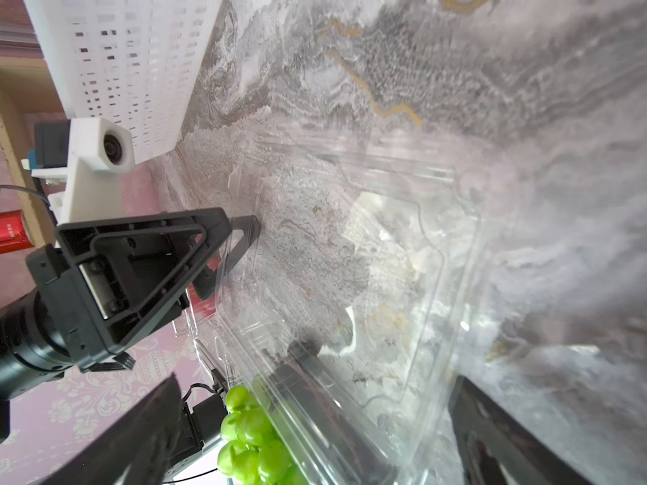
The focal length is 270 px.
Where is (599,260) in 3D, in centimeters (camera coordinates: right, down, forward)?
(7.3, 0.4, 7.7)

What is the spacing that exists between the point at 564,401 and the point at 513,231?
2.11 inches

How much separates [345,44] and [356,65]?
0.01 m

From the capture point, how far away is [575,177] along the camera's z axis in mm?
76

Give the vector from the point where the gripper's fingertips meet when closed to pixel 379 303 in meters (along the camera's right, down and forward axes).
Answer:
(0.033, -0.019, 0.050)

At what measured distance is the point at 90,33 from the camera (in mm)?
151

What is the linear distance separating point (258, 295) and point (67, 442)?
73.4 cm

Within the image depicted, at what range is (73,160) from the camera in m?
0.17

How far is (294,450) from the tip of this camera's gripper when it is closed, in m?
0.10

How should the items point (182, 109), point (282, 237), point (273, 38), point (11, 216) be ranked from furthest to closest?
point (11, 216)
point (182, 109)
point (282, 237)
point (273, 38)

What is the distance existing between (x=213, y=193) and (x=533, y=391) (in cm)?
31.0

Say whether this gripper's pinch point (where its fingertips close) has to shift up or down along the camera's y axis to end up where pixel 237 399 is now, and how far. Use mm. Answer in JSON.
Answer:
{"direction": "down", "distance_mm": 59}

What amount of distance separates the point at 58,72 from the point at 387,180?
0.21 meters

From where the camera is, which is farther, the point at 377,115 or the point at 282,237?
the point at 282,237

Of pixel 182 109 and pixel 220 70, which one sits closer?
pixel 220 70

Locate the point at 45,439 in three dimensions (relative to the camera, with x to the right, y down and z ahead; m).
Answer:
(-0.629, 0.415, 0.591)

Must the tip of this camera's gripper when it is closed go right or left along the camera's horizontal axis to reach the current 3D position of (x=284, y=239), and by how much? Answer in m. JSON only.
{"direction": "left", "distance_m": 0.027}

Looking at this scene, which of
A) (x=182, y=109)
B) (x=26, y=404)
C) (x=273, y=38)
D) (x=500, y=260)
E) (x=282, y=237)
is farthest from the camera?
(x=26, y=404)

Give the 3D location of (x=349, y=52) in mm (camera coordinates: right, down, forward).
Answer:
(11, -78, 120)

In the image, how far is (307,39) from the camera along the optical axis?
13.7cm

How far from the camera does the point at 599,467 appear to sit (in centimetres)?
8.9

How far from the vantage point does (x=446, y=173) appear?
0.10 meters

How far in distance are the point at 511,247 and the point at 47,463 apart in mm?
968

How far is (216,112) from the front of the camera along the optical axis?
245 mm

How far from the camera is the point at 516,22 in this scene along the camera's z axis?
0.08 meters

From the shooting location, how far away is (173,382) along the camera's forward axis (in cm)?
9.0

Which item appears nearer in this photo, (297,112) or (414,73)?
(414,73)
